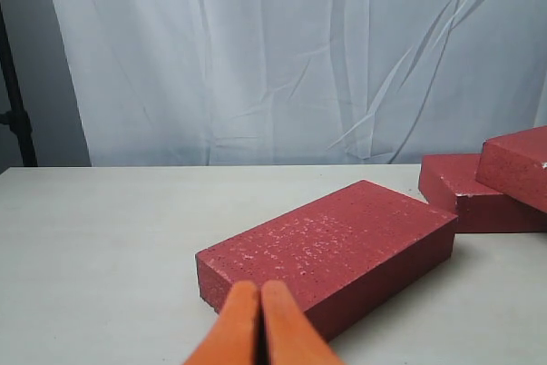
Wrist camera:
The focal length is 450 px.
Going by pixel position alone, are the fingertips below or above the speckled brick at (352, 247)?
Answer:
below
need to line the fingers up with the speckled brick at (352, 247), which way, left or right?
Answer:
right
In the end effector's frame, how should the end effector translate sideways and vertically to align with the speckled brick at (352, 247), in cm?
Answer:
right by 9 centimeters; down by 11 centimeters
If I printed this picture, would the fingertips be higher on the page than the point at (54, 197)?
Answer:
no
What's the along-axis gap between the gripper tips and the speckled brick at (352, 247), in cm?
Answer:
approx. 26 centimeters
